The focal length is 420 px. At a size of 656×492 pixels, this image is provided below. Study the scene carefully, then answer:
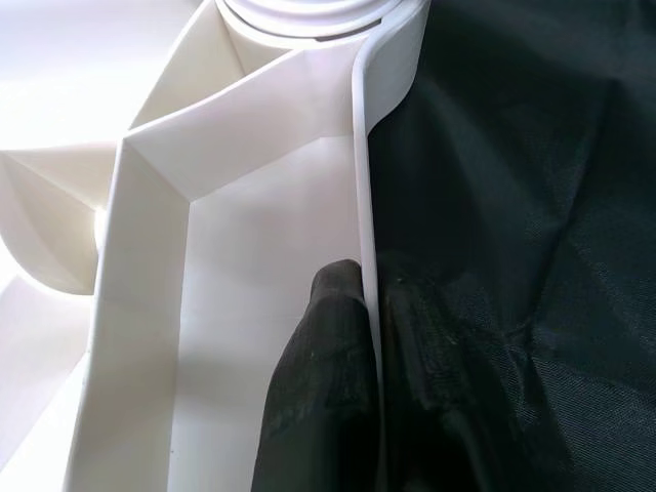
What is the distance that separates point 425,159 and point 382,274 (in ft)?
0.29

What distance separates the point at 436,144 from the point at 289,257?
7.0cm

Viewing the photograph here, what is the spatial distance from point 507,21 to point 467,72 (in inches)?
1.40

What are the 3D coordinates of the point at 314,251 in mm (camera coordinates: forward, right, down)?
(142, -6, 2)

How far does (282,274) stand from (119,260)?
0.165 feet

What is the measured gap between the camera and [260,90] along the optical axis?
0.13 meters

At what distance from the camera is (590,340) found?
0.12 m

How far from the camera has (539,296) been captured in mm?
129

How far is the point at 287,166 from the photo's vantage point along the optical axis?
0.16 meters

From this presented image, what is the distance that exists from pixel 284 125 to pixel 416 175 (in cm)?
5.1

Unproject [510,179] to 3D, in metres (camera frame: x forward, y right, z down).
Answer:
(0.147, 0.064, -0.023)

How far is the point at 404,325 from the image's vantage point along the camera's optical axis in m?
0.07

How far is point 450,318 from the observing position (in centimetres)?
7.1

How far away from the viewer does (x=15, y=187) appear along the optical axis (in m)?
0.15

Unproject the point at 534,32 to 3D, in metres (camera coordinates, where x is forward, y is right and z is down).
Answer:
(0.176, 0.086, -0.091)

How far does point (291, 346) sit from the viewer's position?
6.9 cm

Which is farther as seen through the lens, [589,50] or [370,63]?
[589,50]

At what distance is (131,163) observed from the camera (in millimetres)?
140

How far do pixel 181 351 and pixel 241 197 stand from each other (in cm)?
6.0
